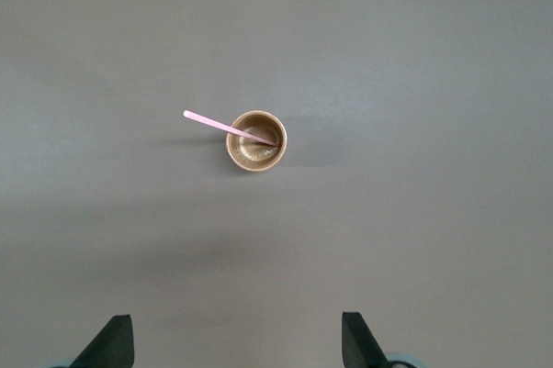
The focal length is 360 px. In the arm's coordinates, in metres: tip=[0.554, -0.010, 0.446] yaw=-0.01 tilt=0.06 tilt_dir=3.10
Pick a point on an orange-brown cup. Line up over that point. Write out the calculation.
Orange-brown cup: pixel (255, 145)
Going straight down, the gripper lands at: (267, 195)
Offset right in the picture ≈ -0.016 m
Offset up in the picture ≈ 0.084 m
Picture right, in the arm's axes = (cos(yaw), sin(yaw)) = (cos(-0.01), sin(-0.01)) = (1.000, -0.010)
Picture up, in the arm's axes = (-sin(yaw), cos(yaw)) = (0.010, 1.000)
Move = offset right * picture right + offset up * picture up = -0.016 * (1.000, -0.010) + 0.084 * (0.010, 1.000) = (-0.015, 0.084) m
New position = tip + move = (0.554, -0.010) + (-0.015, 0.084) = (0.539, 0.074) m
Distance to move = sqrt((-0.015)^2 + 0.084^2) = 0.085 m
Already lined up (within 0.02 m)? 0.085 >= 0.02, so no
